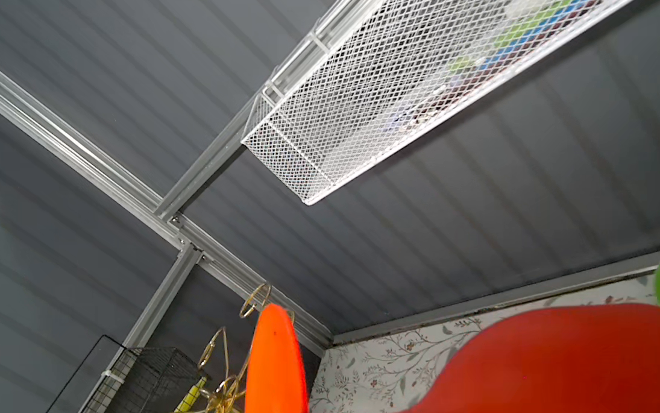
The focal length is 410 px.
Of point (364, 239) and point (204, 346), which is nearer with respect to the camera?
point (364, 239)

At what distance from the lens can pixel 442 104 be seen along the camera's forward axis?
0.355 meters

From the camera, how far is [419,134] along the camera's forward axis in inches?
14.40

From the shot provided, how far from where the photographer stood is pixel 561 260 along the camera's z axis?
60.2 cm

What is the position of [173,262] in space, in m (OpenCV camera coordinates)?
(-0.322, 0.108, 0.811)

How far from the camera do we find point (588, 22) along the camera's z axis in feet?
0.895

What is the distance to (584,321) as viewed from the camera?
0.154 meters

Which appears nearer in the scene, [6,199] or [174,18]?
[174,18]

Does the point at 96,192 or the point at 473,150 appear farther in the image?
the point at 96,192

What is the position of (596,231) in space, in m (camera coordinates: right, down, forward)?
(0.346, 0.032, 0.550)

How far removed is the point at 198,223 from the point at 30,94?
1.204ft

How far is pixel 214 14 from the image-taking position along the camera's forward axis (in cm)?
49.4

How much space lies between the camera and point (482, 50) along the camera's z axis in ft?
1.154

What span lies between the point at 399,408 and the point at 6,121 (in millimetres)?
828

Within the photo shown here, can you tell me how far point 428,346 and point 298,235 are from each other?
0.954 ft

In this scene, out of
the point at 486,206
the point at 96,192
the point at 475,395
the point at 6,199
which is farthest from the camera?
the point at 96,192

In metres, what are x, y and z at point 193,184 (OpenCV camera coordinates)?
(-0.241, -0.036, 0.696)

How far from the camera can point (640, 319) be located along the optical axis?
0.512 ft

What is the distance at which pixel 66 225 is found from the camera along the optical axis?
0.704m

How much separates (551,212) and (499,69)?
0.305m

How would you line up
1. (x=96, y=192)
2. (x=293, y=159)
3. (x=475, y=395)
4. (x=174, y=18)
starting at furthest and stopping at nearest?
(x=96, y=192)
(x=174, y=18)
(x=293, y=159)
(x=475, y=395)

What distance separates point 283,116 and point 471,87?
180 mm

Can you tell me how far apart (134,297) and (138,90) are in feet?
1.170
